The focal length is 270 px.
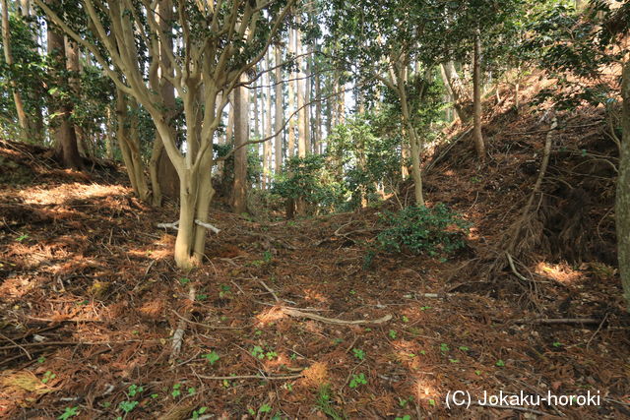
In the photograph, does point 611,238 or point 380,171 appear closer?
point 611,238

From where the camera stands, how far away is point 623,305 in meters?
2.99

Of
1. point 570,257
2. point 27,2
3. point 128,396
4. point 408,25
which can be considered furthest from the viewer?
point 27,2

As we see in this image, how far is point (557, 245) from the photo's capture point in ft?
13.4

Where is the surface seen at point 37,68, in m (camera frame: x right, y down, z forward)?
(-5.32, -2.72, 5.18)

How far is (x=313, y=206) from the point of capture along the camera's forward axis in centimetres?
1263

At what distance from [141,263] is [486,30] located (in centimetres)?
768

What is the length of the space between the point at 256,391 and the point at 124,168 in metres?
7.65

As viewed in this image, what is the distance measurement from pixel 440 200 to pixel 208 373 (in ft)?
21.4

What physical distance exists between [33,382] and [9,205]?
3401 millimetres

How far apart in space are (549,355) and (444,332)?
3.03ft

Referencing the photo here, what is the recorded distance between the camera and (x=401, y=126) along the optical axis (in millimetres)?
7973

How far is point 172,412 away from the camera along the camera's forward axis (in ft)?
6.50

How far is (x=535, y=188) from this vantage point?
15.7 ft

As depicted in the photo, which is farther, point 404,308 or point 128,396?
point 404,308

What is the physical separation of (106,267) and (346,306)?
10.7 feet

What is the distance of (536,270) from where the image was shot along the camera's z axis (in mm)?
3836

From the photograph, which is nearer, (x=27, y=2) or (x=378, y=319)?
(x=378, y=319)

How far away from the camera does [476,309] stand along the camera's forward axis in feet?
11.0

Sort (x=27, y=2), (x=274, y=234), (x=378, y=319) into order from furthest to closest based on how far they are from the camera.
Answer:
(x=27, y=2)
(x=274, y=234)
(x=378, y=319)

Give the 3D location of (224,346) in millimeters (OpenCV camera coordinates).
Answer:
(-911, 1384, 2730)

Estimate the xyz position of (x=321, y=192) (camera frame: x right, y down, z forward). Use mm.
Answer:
(264, -730, 11117)

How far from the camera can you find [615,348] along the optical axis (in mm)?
2604
